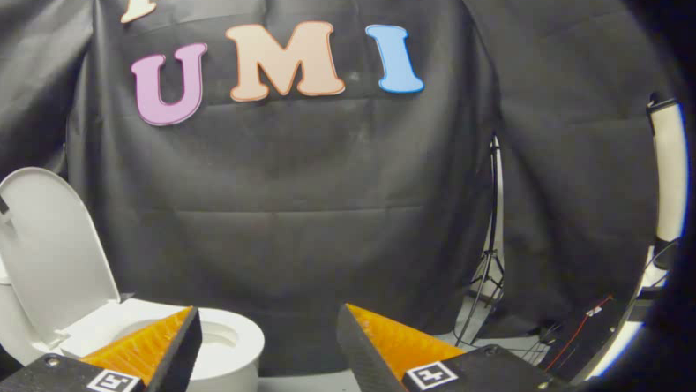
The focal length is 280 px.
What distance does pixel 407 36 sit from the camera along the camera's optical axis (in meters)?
0.866

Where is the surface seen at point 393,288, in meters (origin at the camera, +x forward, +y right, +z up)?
(0.897, 0.168, -0.350)

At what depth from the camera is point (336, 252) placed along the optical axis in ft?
2.760

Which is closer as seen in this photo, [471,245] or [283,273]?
[283,273]

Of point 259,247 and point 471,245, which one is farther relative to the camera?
point 471,245

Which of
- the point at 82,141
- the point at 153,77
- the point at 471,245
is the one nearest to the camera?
the point at 82,141

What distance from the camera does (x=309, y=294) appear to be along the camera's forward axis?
840 mm

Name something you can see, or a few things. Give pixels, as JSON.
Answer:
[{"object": "white toilet", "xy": [220, 390]}]

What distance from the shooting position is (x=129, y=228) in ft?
2.374

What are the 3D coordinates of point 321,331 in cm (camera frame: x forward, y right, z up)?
(86.7, -6.3, -53.3)

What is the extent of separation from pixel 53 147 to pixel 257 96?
74.8 cm

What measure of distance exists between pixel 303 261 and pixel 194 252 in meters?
0.341

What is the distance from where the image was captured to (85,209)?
0.532 m

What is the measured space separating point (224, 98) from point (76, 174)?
1.921 feet

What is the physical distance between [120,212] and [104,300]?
1.193ft

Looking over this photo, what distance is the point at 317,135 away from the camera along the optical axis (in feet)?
2.697

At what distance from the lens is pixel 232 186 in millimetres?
785

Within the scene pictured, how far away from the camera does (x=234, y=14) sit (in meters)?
0.757
